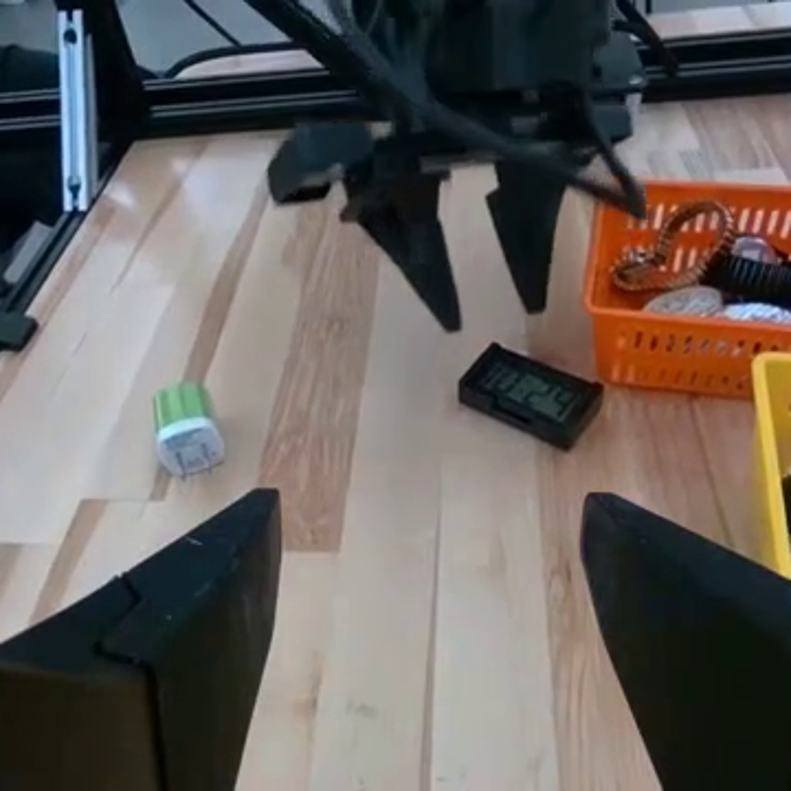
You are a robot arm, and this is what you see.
A ruler laid along the small black clock would read about 0.064 metres.
The scene depth at the small black clock is 0.352 metres.
